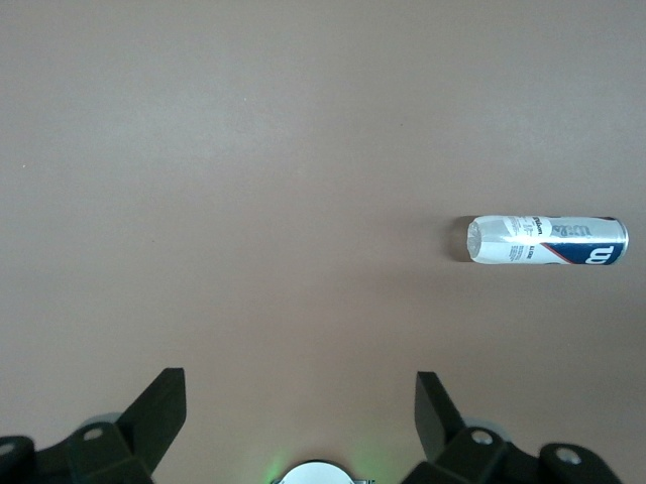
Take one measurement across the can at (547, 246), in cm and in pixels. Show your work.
Physical span ≈ 6.9 cm
Endpoints: (547, 263), (548, 216)
Apparent span = √((548 − 547)² + (263 − 216)²) = 47 px
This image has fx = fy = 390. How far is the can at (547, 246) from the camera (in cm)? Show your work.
Distance = focal length × physical span ÷ apparent span = 390 × 6.9 ÷ 47 = 57.3 cm
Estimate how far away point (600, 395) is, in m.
0.700
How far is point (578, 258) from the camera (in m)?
0.579
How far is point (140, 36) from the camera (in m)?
0.581
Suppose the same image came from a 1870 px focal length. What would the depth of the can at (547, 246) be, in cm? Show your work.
Distance = focal length × physical span ÷ apparent span = 1870 × 6.9 ÷ 47 = 274.5 cm
